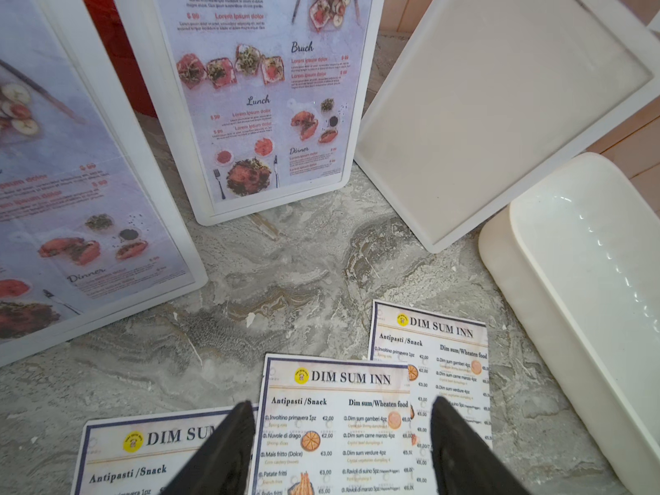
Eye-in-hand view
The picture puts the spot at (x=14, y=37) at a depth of 4.0 inches.
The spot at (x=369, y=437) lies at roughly 9.5 inches from the camera.
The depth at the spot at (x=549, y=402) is 11.6 inches.
